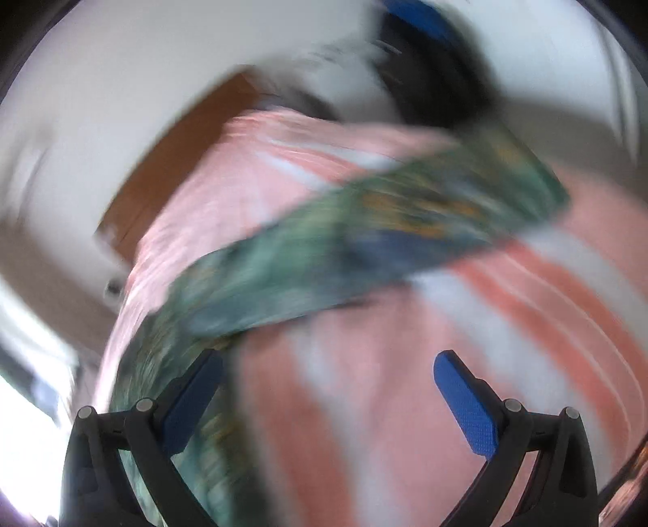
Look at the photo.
The difference in camera distance, point (128,224) minus point (229,228), is 967 mm.
Measured from the camera, point (258,149) is 1195 mm away.
Along the camera's viewing axis, point (345,476) is 128 mm out.
The z-distance from the camera to point (450,156) is 218 mm.
Measured from the camera, point (377,184) is 247 mm away.
